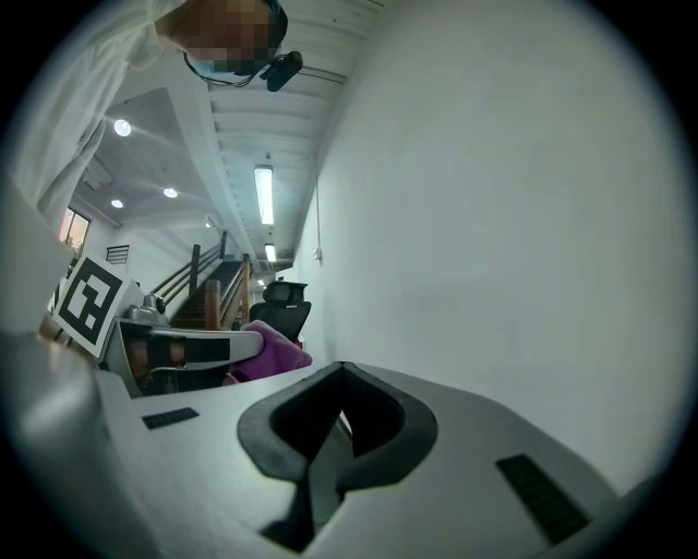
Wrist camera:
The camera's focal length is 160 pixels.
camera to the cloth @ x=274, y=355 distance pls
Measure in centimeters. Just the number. 15.4
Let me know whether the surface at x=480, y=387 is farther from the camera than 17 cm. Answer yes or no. yes
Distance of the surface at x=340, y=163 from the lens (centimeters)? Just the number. 94.9
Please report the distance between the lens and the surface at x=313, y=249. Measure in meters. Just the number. 1.686
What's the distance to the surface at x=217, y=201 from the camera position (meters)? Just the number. 1.821
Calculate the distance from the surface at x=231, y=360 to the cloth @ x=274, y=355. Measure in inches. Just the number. 1.8
